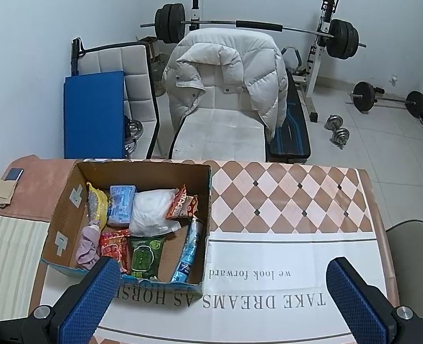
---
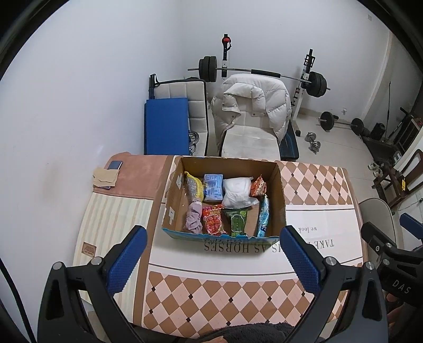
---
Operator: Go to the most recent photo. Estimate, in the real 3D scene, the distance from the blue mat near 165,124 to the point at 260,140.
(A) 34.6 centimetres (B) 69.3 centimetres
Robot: B
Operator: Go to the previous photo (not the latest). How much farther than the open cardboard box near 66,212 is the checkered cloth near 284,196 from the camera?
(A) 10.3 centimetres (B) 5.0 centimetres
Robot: A
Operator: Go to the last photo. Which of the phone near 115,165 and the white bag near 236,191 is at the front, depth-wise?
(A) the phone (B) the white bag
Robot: B
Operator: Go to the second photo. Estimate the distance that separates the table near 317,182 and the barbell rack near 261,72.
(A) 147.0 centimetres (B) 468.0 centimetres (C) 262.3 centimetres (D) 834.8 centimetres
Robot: A
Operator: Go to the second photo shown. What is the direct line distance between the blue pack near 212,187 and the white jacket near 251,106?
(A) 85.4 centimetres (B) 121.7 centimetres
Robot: A
